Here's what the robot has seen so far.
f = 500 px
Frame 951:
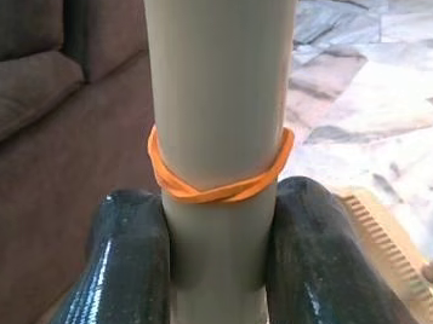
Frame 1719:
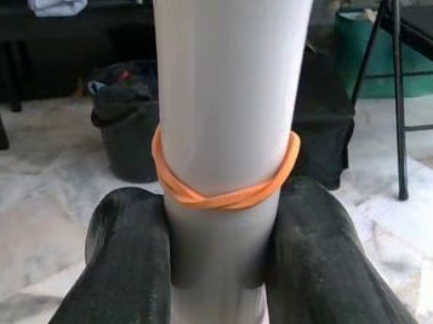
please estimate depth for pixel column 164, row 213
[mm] Roughly 89 mm
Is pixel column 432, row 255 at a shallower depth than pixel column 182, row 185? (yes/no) No
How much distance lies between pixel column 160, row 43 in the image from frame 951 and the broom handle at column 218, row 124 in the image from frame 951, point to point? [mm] Roughly 14 mm
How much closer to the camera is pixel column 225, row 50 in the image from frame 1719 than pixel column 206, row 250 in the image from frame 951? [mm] 20 mm
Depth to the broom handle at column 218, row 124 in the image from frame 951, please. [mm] Roughly 71 mm
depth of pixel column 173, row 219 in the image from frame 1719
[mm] Roughly 84 mm
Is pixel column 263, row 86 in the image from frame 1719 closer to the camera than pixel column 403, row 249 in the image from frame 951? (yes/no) Yes
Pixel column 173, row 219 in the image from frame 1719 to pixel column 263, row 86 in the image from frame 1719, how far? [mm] Roughly 29 mm
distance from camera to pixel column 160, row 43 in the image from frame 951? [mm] Roughly 68 mm
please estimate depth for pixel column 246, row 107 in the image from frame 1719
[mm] Roughly 69 mm
